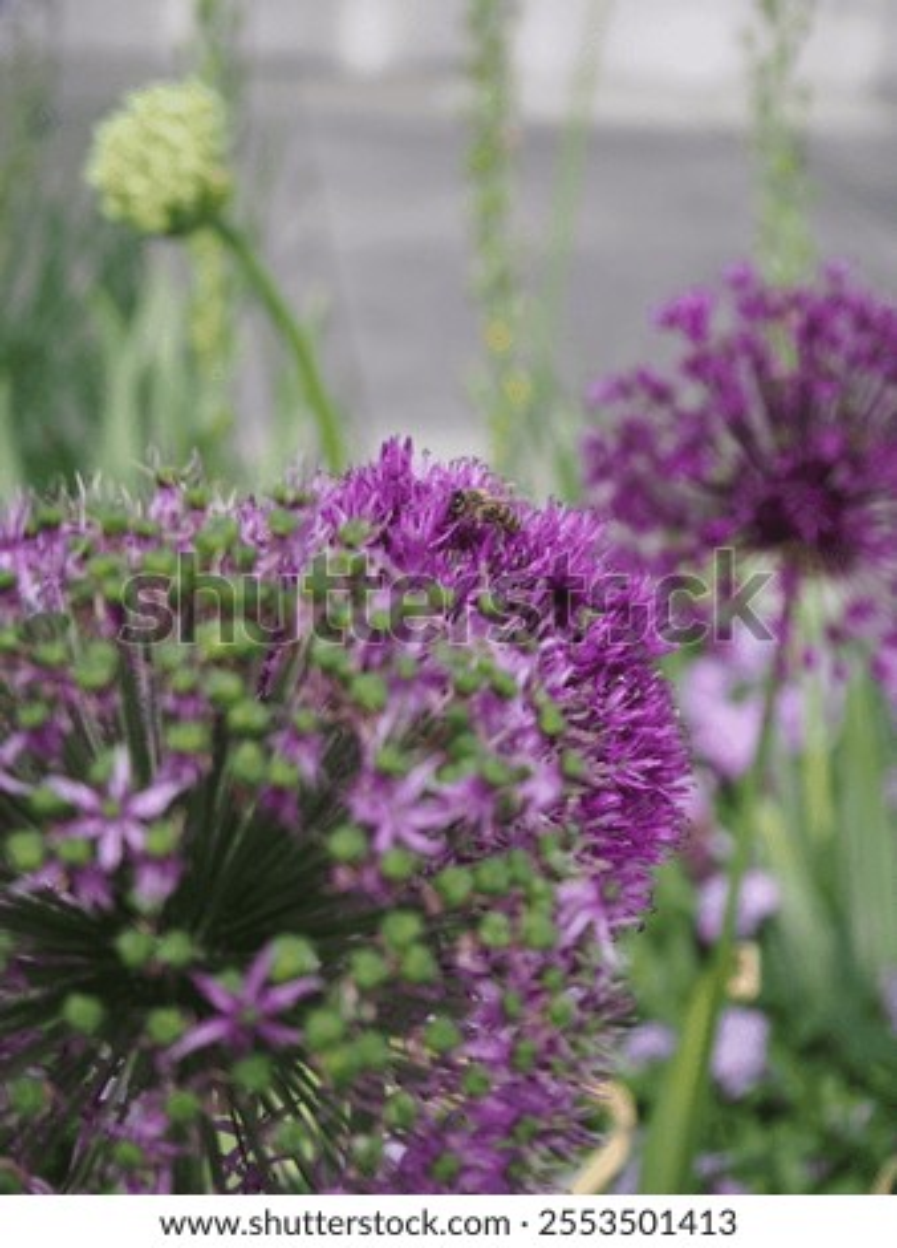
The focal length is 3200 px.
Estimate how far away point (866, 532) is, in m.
0.891
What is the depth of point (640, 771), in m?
0.616
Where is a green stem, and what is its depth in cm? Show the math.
Location: (709, 994)
Edge pixels: (662, 1190), (784, 633)
Apparent span = sqrt((784 - 662)^2 + (1190 - 633)^2) = 570 px
Real span: about 14.1 cm
Depth = focal length * real span / apparent span = 3200 * 14.1 / 570 = 79.2 cm
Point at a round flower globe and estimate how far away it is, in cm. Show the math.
Location: (163, 160)
Edge pixels: (134, 227), (195, 80)
Apparent span = sqrt((195 - 134)^2 + (227 - 80)^2) = 159 px
Real span: about 4.7 cm
Depth = focal length * real span / apparent span = 3200 * 4.7 / 159 = 94.6 cm
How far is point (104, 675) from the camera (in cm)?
57.9
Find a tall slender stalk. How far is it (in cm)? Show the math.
Location: (293, 343)
Edge pixels: (221, 219), (346, 460)
Apparent span = sqrt((346 - 221)^2 + (460 - 219)^2) = 271 px
Real span: about 7.4 cm
Depth = focal length * real span / apparent span = 3200 * 7.4 / 271 = 87.4 cm
